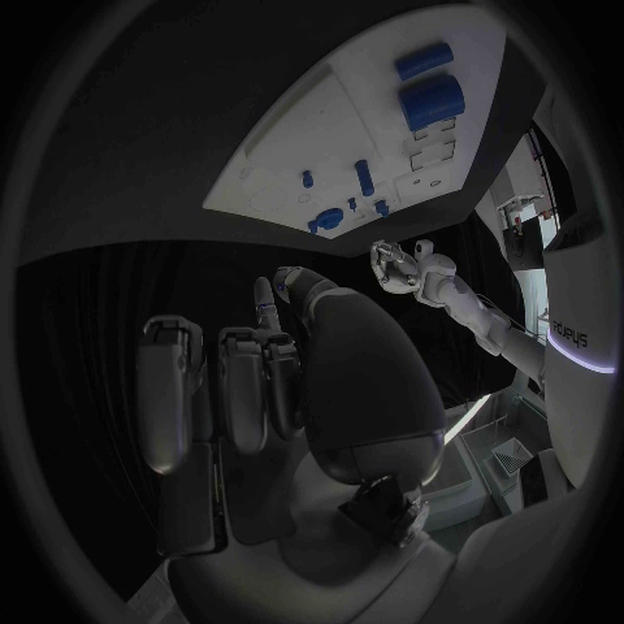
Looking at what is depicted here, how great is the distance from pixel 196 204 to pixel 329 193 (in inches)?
9.05

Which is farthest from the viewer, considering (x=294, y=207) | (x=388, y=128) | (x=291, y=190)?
(x=294, y=207)

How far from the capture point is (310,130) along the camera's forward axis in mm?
147

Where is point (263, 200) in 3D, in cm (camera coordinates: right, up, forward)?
(-7.4, 15.0, 27.1)

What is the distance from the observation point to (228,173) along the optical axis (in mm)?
188

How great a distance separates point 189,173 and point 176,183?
0.024 meters

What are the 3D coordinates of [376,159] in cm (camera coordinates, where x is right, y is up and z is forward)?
(10.2, 17.8, 20.9)

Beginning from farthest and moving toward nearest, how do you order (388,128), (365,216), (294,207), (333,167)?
(365,216) > (294,207) > (333,167) > (388,128)

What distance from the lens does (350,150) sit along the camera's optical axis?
186mm

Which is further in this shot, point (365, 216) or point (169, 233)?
point (365, 216)

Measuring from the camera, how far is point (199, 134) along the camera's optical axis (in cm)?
12.9

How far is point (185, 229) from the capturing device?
0.267 metres

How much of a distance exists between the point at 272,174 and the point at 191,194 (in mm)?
121

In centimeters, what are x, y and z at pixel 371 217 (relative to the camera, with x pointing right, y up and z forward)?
(18.9, 22.0, 46.9)

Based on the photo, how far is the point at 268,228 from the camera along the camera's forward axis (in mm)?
386

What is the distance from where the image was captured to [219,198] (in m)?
0.226

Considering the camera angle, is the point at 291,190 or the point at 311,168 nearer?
the point at 311,168

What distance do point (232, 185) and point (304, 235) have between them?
31.4 centimetres

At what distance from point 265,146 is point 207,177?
3.87 inches

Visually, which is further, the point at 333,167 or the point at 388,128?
the point at 333,167

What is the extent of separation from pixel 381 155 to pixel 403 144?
37 millimetres

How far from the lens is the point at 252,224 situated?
0.345 meters

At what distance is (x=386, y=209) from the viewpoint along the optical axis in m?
0.370
